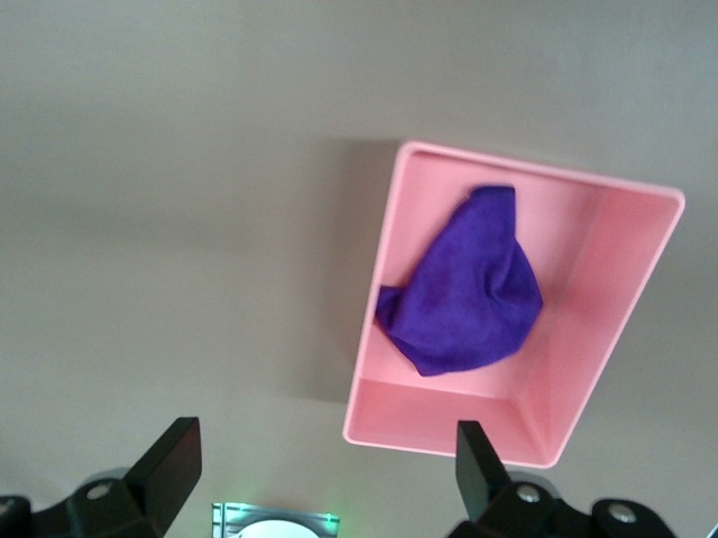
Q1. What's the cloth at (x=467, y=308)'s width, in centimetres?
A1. about 18 centimetres

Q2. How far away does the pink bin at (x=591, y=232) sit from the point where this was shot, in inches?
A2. about 18 inches

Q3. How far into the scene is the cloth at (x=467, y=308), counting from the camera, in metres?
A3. about 0.49 metres

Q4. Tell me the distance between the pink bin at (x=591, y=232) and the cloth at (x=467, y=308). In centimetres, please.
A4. about 16 centimetres

